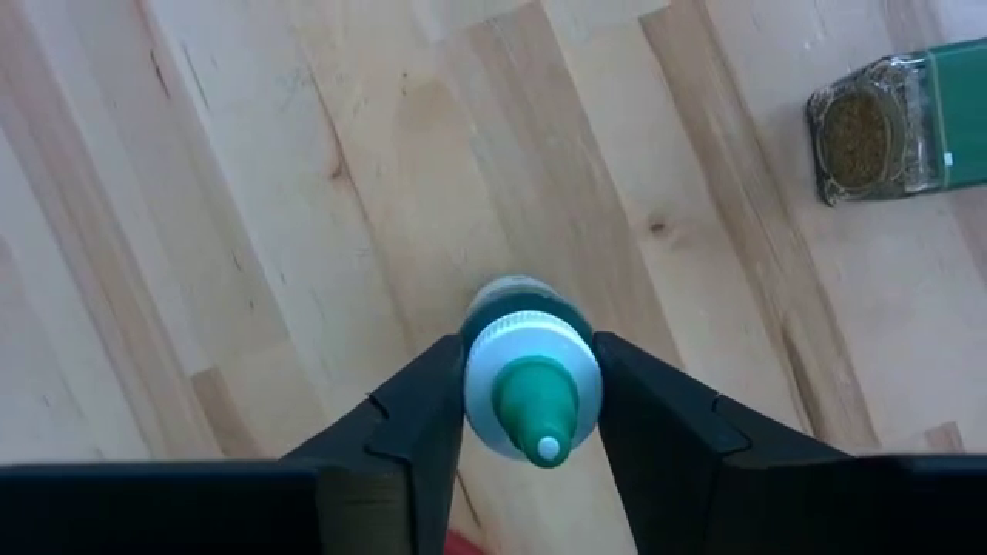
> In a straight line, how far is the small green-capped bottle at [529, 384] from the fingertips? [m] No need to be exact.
0.02
